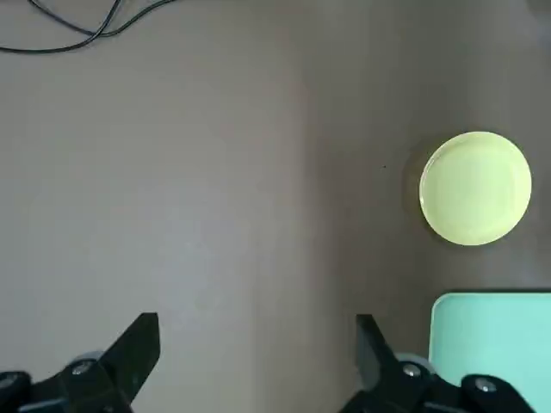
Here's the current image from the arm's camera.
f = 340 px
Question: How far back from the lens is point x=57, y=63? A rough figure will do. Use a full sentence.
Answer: Point x=57, y=63 sits 52 cm from the camera.

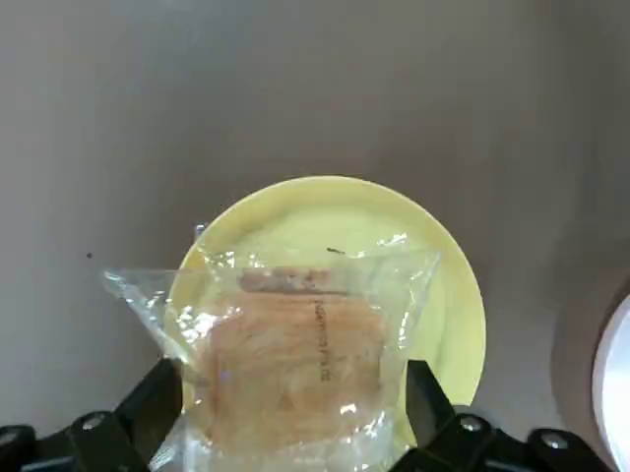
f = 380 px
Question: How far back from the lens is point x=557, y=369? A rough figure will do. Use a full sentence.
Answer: Point x=557, y=369 sits 25 cm from the camera.

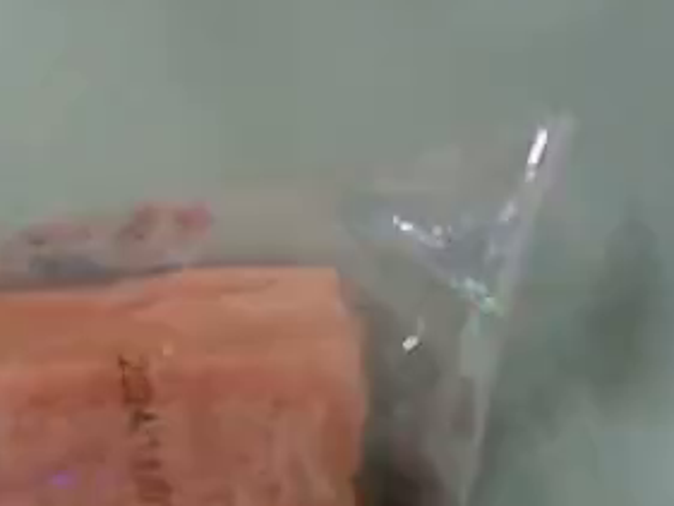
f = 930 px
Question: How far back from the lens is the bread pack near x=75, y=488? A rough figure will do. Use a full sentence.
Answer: The bread pack near x=75, y=488 sits 10 cm from the camera.

